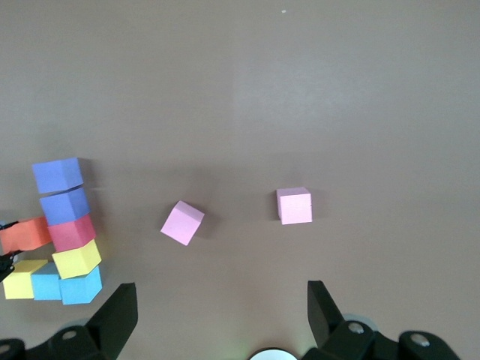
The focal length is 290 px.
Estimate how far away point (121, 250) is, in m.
0.67
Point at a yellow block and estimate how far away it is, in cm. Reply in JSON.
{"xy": [17, 284], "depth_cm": 63.0}
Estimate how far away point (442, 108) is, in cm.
60.3
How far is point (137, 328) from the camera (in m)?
0.71
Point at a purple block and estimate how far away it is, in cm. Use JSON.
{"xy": [184, 220], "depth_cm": 59.5}
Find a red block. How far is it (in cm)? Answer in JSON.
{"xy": [70, 235], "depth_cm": 60.5}
